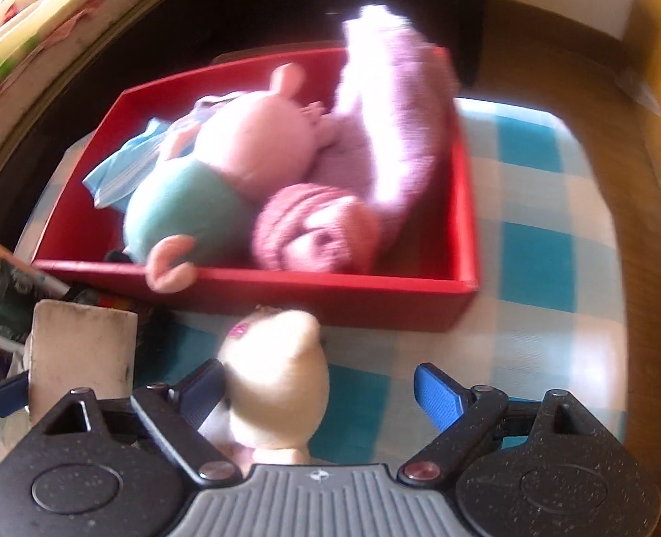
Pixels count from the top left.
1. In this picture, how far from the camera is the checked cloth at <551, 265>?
around 190 mm
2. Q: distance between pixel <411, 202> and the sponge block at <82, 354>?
around 178 mm
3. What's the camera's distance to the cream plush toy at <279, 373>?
around 113 mm
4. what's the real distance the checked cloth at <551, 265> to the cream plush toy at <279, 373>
around 179 mm
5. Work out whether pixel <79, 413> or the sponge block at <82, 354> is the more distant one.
the sponge block at <82, 354>
